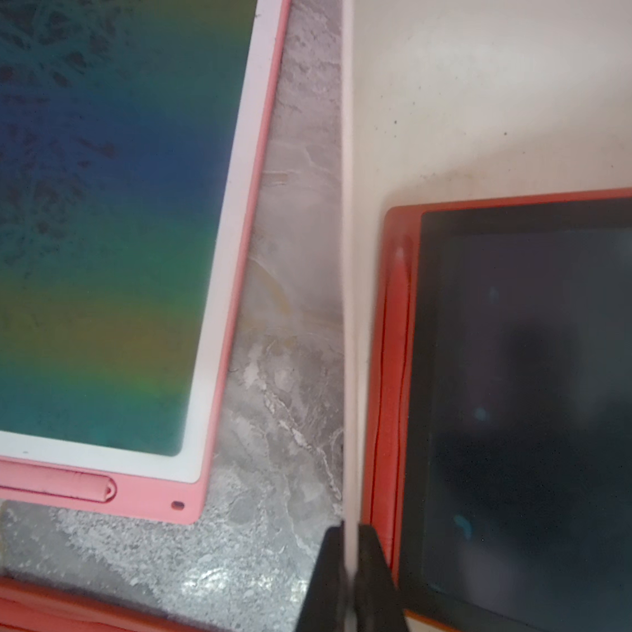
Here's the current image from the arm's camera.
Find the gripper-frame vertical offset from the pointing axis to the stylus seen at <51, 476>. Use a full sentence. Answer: The gripper's vertical error to the stylus seen at <51, 476>, expressed in its own frame, is 0.9in down.
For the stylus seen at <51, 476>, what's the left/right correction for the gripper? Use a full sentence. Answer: The side offset from the fingertips to the stylus seen at <51, 476> works out to 4.5in left.
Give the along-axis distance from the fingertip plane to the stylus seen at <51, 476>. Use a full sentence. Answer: In the gripper's forward direction, the gap from the tips to the stylus seen at <51, 476> measures 1.6in.
